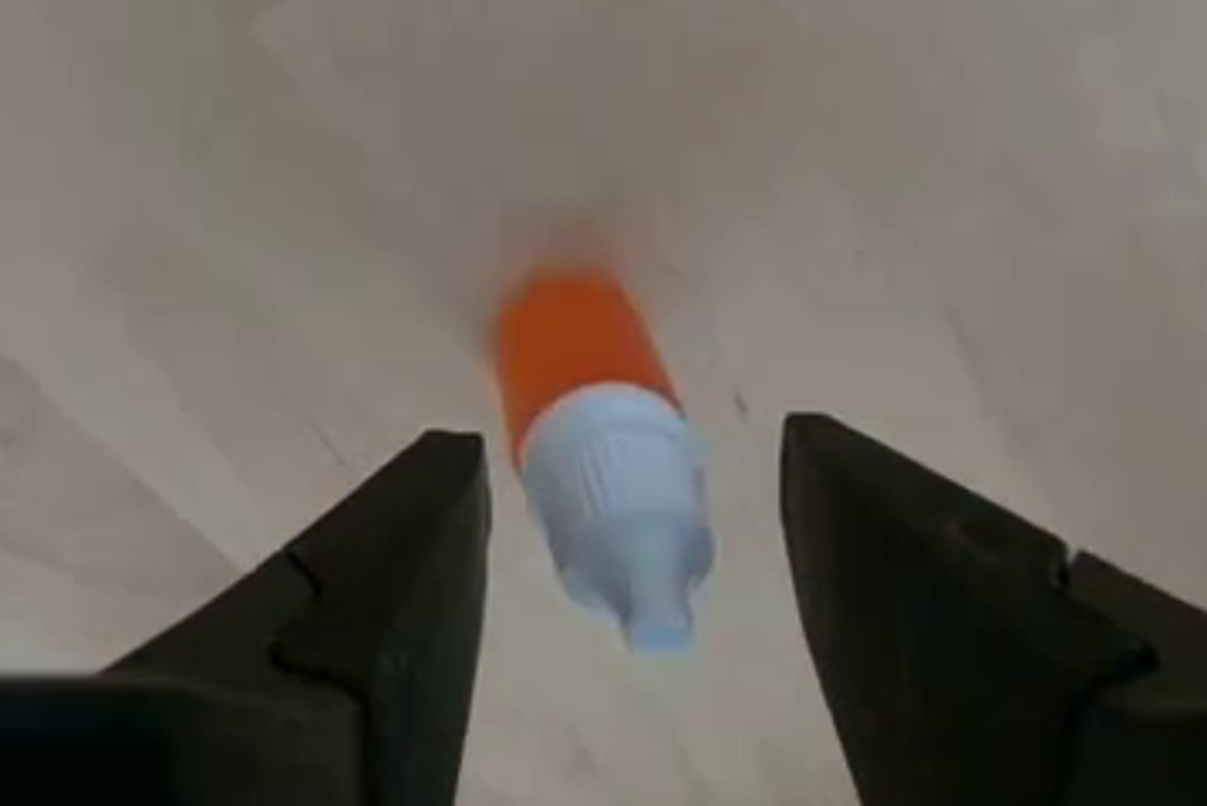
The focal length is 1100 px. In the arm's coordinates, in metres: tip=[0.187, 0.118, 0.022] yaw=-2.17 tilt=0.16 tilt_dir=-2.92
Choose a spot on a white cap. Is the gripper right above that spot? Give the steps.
White cap: pixel (618, 487)
Where the gripper would land: (637, 453)
Gap right in the picture ≈ -0.004 m
Gap up in the picture ≈ 0.002 m
Picture right, in the arm's axes = (cos(yaw), sin(yaw)) = (cos(-2.17), sin(-2.17)) = (-0.564, -0.826)
Picture up, in the arm's axes = (-sin(yaw), cos(yaw)) = (0.826, -0.564)
Move = gap right × picture right + gap up × picture up = -0.004 × (-0.564, -0.826) + 0.002 × (0.826, -0.564) = (0.004, 0.002) m
New position = tip + move = (0.187, 0.118) + (0.004, 0.002) = (0.191, 0.120) m
Distance to move = √(0.004² + 0.002²) = 0.004 m
Lined up (within 0.02 m)? 0.004 < 0.02, so yes
